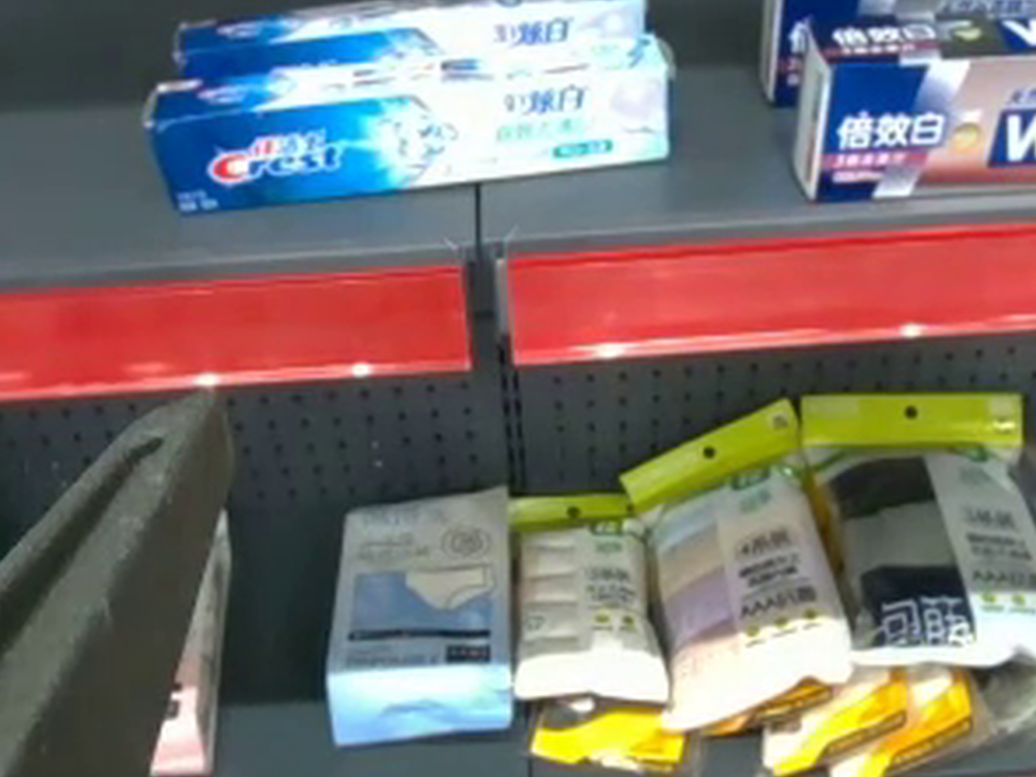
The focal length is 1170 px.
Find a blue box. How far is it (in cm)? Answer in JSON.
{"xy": [316, 131], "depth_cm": 43.6}
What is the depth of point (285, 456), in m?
0.875
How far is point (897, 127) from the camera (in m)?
0.422
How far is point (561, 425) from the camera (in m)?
0.871
